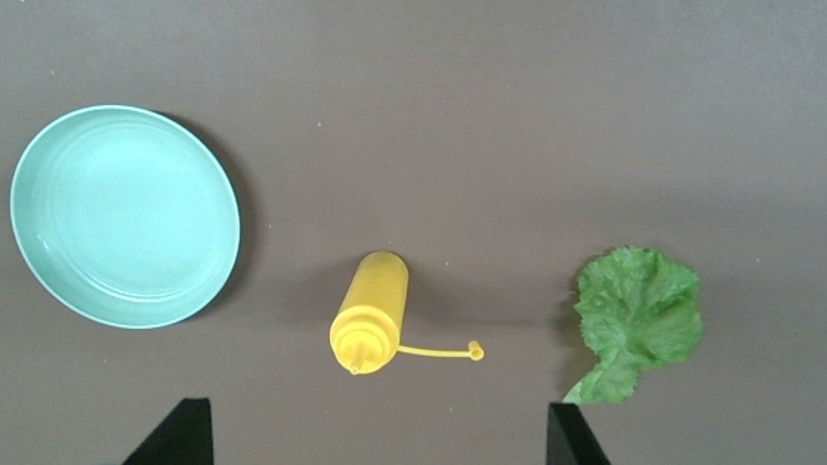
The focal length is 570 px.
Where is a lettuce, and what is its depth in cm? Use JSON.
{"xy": [636, 307], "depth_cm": 51.6}
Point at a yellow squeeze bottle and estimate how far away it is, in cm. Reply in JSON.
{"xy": [367, 323], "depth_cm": 37.4}
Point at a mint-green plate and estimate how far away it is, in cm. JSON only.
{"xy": [125, 208], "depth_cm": 50.5}
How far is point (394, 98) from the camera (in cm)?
48.7
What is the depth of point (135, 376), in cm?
54.9
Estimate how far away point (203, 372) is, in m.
0.55
